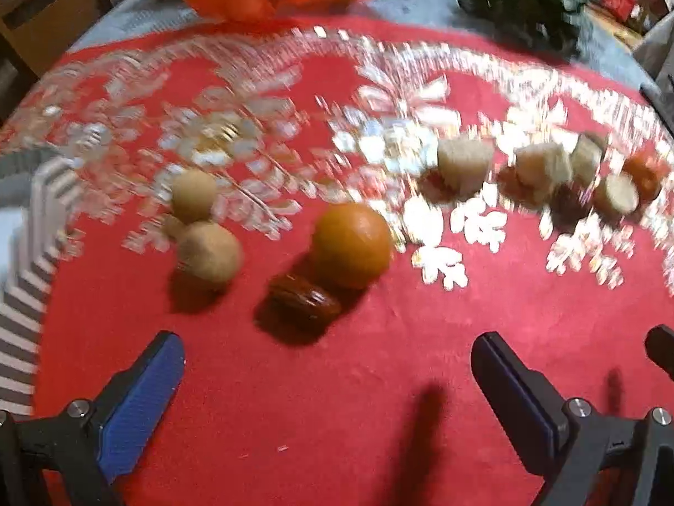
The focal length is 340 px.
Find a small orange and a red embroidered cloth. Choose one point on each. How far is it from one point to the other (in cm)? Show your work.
Small orange: at (351, 250), depth ≈ 12.1 cm
Red embroidered cloth: at (354, 453), depth ≈ 10.8 cm
Offset across the image ≈ 7.6 cm
Depth offset = 12.1 - 10.8 = 1.3 cm
Straight-line distance = √(offset across the image² + depth offset²) = √(7.6² + 1.3²) = 7.7 cm
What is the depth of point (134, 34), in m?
0.29
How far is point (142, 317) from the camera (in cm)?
13.3
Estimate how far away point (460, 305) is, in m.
0.14
